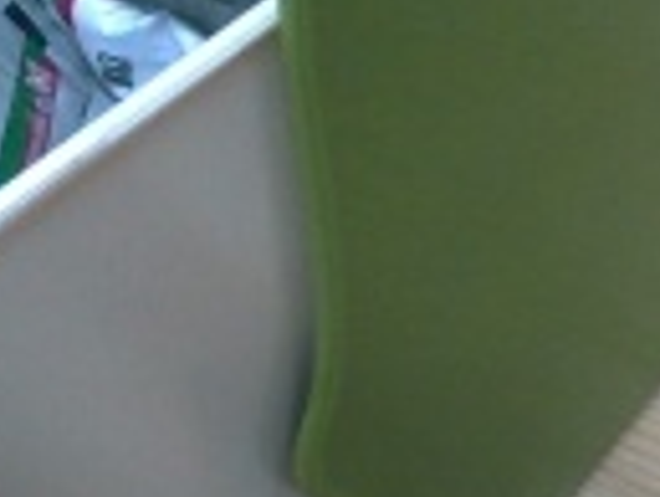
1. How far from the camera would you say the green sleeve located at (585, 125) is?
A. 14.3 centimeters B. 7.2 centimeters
A.
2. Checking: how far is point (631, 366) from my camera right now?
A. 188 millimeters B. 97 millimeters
A.
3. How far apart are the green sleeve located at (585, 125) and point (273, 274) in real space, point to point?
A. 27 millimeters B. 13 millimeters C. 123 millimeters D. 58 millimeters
D.
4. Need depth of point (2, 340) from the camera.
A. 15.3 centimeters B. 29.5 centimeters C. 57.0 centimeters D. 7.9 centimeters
D.
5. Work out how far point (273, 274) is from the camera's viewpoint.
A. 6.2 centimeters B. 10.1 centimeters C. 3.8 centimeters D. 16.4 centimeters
B.
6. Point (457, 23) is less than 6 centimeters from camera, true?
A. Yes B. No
B.
